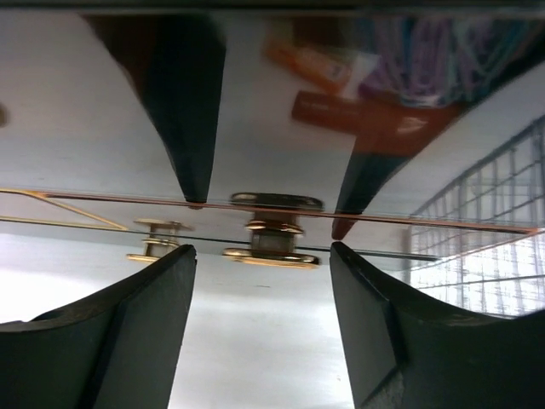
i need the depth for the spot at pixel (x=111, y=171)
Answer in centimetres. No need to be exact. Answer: Approx. 9 centimetres.
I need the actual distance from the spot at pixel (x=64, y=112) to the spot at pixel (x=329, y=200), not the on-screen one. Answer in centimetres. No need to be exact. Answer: Approx. 7 centimetres.
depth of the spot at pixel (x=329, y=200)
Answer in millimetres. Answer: Approx. 98 millimetres.
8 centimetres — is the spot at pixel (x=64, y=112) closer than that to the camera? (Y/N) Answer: Y.
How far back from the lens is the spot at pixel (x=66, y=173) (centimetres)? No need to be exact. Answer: Approx. 10 centimetres.
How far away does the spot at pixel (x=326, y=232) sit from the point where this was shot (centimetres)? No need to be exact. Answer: Approx. 14 centimetres.
